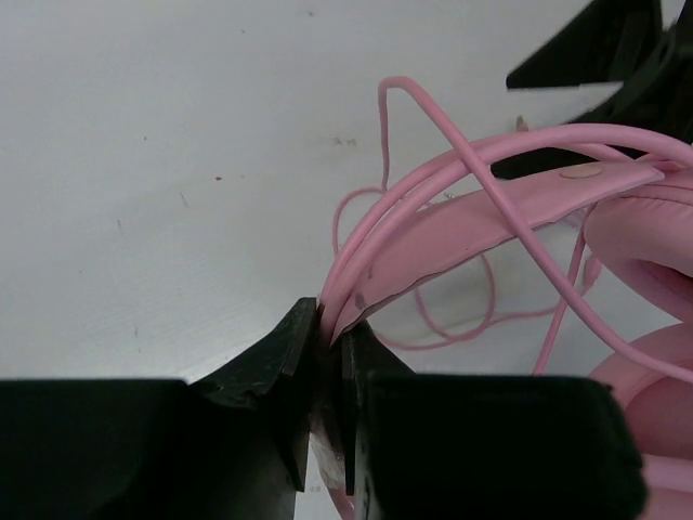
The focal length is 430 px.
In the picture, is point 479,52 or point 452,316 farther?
point 479,52

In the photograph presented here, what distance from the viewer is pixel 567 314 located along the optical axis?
17.17 inches

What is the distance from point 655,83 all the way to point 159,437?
0.225m

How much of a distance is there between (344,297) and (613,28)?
27.3cm

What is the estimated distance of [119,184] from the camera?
413mm

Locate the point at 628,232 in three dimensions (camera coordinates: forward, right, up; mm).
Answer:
(141, 94, 11)

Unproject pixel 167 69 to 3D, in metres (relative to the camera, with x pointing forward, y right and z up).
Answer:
(0.448, -0.191, 0.206)

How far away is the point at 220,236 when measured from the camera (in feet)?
1.354

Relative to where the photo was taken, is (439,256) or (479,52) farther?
(479,52)

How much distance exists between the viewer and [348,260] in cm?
12.6

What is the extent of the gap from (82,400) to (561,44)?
0.337 metres

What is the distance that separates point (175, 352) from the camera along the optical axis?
1.255 feet

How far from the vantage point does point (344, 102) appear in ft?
1.524

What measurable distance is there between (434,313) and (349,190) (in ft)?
0.499

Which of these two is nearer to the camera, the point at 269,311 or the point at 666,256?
the point at 666,256

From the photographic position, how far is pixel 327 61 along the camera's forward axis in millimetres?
474

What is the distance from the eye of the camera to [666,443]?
6.58 inches
